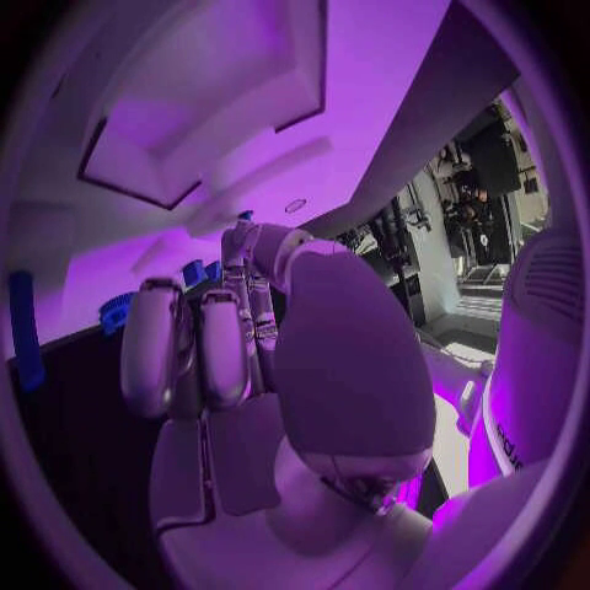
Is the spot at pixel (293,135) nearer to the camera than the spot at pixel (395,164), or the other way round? spot at pixel (293,135)
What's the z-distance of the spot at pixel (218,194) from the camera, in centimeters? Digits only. 8.8
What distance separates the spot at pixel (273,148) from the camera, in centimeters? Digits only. 7.4
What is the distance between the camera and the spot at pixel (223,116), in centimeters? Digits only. 3.3
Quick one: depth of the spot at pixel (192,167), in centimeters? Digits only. 4.4
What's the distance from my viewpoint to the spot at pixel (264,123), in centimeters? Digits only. 4.2
